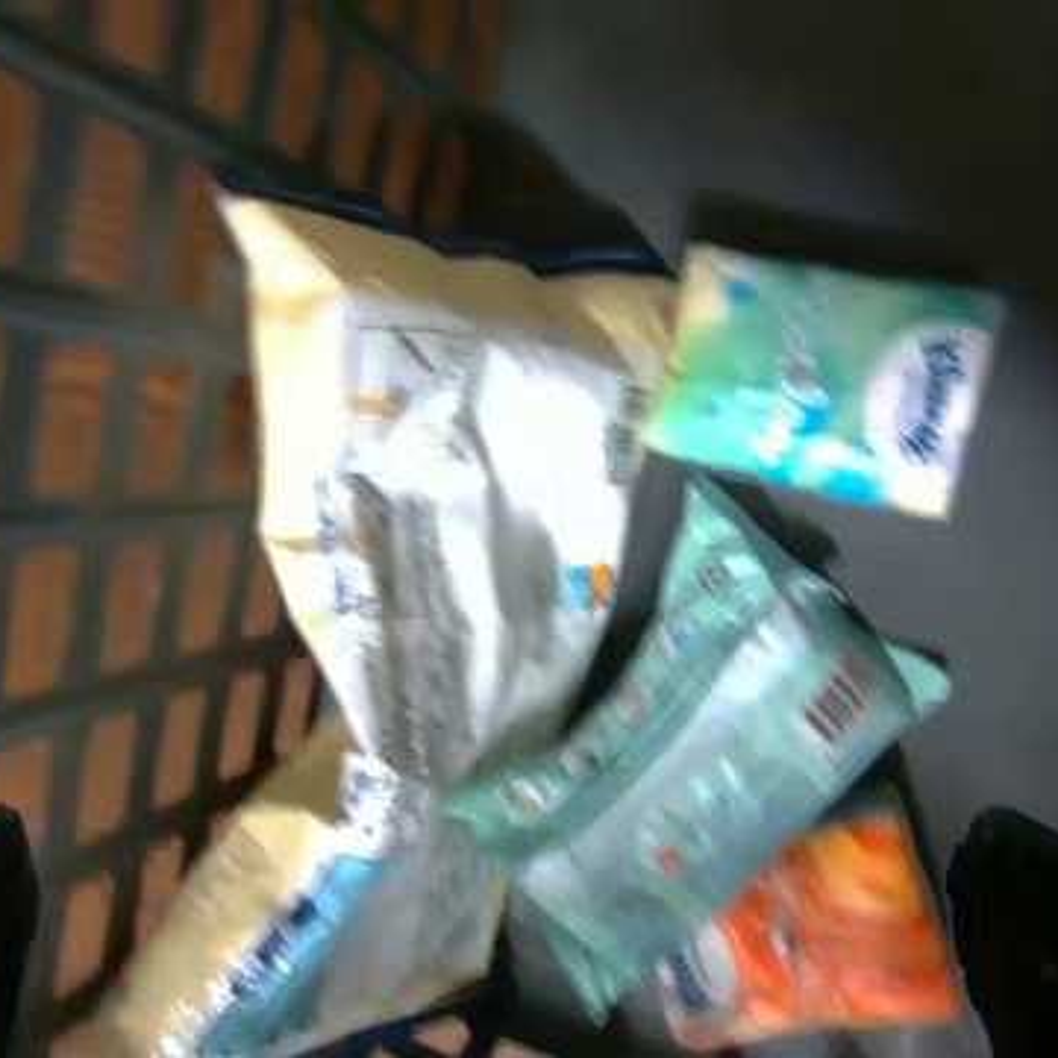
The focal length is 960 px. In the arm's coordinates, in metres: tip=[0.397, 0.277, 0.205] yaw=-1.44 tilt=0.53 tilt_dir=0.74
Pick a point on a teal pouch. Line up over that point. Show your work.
Teal pouch: at (715, 733)
Going straight down, the gripper lands at: (666, 651)
Error right in the picture ≈ 0.013 m
Error up in the picture ≈ -0.019 m
Picture right, in the arm's axes = (cos(yaw), sin(yaw)) = (cos(-1.44), sin(-1.44)) = (0.130, -0.991)
Picture up, in the arm's axes = (-sin(yaw), cos(yaw)) = (0.991, 0.130)
Move = error right × picture right + error up × picture up = 0.013 × (0.130, -0.991) + (-0.019) × (0.991, 0.130) = (-0.017, -0.015) m
Target = tip + move = (0.397, 0.277) + (-0.017, -0.015) = (0.380, 0.262) m
Distance to move = √((-0.017)² + (-0.015)²) = 0.023 m
Lined up to begin with (within 0.02 m)? 0.023 ≥ 0.02, so no
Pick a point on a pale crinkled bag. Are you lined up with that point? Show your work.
Pale crinkled bag: at (415, 504)
Going straight down, the gripper lands at: (666, 651)
Error right in the picture ≈ -0.040 m
Error up in the picture ≈ 0.036 m
Picture right, in the arm's axes = (cos(yaw), sin(yaw)) = (cos(-1.44), sin(-1.44)) = (0.130, -0.991)
Picture up, in the arm's axes = (-sin(yaw), cos(yaw)) = (0.991, 0.130)
Move = error right × picture right + error up × picture up = -0.040 × (0.130, -0.991) + 0.036 × (0.991, 0.130) = (0.030, 0.044) m
Target = tip + move = (0.397, 0.277) + (0.030, 0.044) = (0.427, 0.321) m
Distance to move = √(0.030² + 0.044²) = 0.053 m
Lined up (within 0.02 m)? 0.053 ≥ 0.02, so no
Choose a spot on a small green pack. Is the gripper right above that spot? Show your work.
Small green pack: at (827, 383)
Going straight down, the gripper lands at: (666, 651)
Error right in the picture ≈ 0.036 m
Error up in the picture ≈ 0.066 m
Picture right, in the arm's axes = (cos(yaw), sin(yaw)) = (cos(-1.44), sin(-1.44)) = (0.130, -0.991)
Picture up, in the arm's axes = (-sin(yaw), cos(yaw)) = (0.991, 0.130)
Move = error right × picture right + error up × picture up = 0.036 × (0.130, -0.991) + 0.066 × (0.991, 0.130) = (0.070, -0.027) m
Target = tip + move = (0.397, 0.277) + (0.070, -0.027) = (0.467, 0.250) m
Distance to move = √(0.070² + (-0.027)²) = 0.075 m
Lined up (within 0.02 m)? 0.075 ≥ 0.02, so no
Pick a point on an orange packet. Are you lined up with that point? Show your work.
Orange packet: at (847, 912)
Going straight down, the gripper lands at: (666, 651)
Error right in the picture ≈ 0.044 m
Error up in the picture ≈ -0.061 m
Picture right, in the arm's axes = (cos(yaw), sin(yaw)) = (cos(-1.44), sin(-1.44)) = (0.130, -0.991)
Picture up, in the arm's axes = (-sin(yaw), cos(yaw)) = (0.991, 0.130)
Move = error right × picture right + error up × picture up = 0.044 × (0.130, -0.991) + (-0.061) × (0.991, 0.130) = (-0.055, -0.052) m
Target = tip + move = (0.397, 0.277) + (-0.055, -0.052) = (0.342, 0.225) m
Distance to move = √((-0.055)² + (-0.052)²) = 0.076 m
Lined up (within 0.02 m)? 0.076 ≥ 0.02, so no
